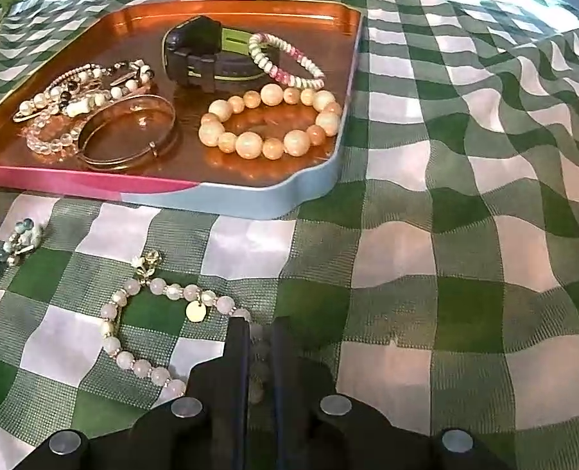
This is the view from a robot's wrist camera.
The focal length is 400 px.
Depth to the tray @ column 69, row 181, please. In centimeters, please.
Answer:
16.9 centimeters
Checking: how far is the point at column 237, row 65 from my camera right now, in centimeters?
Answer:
21.2 centimeters
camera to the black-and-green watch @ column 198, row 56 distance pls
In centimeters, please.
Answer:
21.5 centimeters
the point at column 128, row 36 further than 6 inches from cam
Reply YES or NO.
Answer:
YES
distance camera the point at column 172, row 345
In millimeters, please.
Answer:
127 millimeters
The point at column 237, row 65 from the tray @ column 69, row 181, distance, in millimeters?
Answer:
114 millimeters
